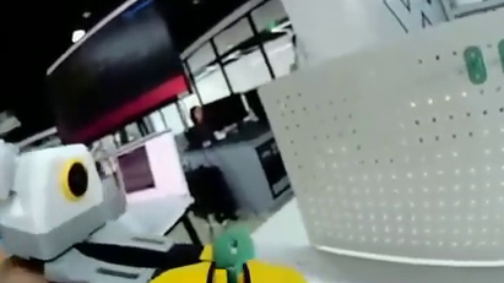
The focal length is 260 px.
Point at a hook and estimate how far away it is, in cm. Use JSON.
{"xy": [231, 249], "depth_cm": 13.5}
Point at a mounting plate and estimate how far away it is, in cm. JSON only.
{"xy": [444, 169], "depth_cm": 26.1}
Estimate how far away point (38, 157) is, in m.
0.120
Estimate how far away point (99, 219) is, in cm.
16.4
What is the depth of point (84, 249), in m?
0.137
